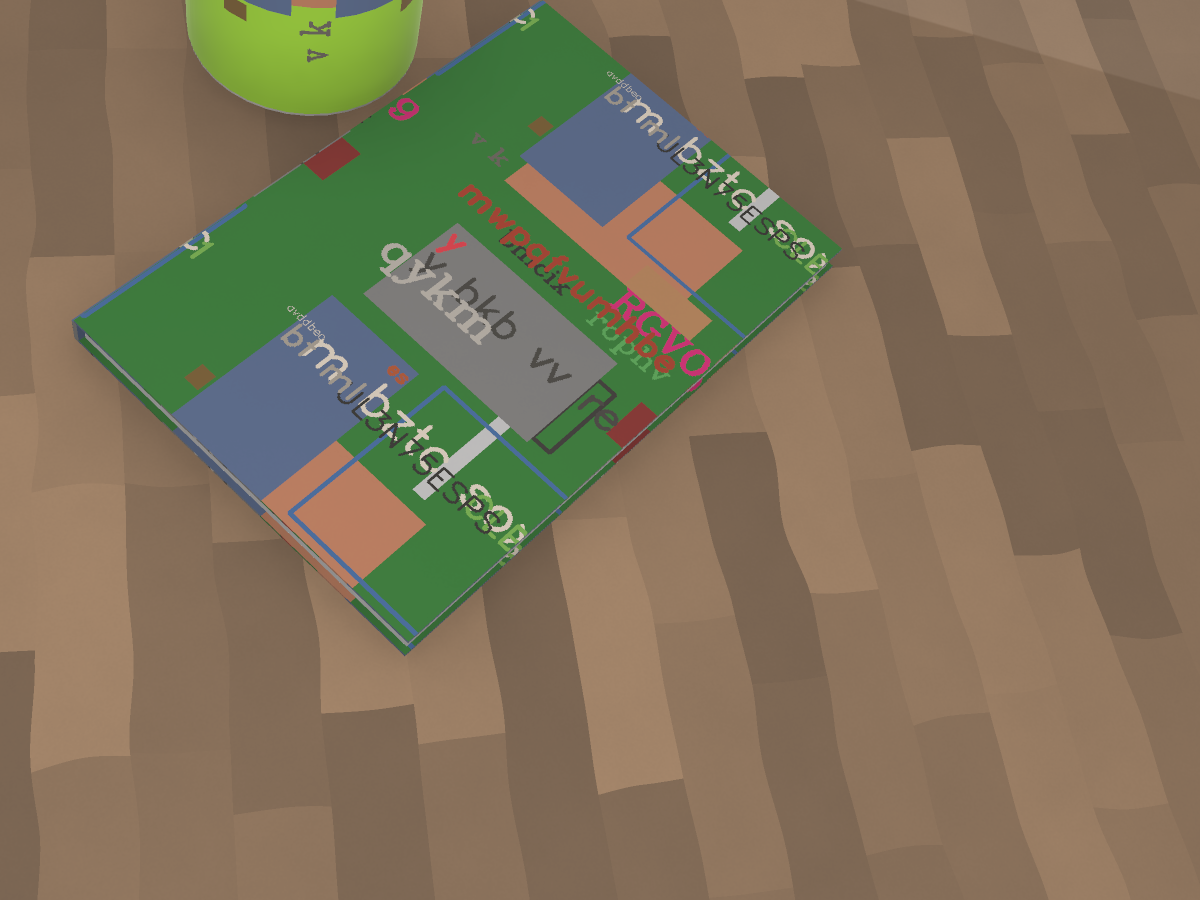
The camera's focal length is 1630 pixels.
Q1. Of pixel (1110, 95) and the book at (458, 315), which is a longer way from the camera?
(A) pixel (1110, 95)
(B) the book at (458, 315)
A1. (A) pixel (1110, 95)

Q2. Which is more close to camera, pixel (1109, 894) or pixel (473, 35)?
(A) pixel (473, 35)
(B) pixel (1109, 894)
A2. (B) pixel (1109, 894)

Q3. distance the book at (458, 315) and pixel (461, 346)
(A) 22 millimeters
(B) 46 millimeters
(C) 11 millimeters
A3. (C) 11 millimeters

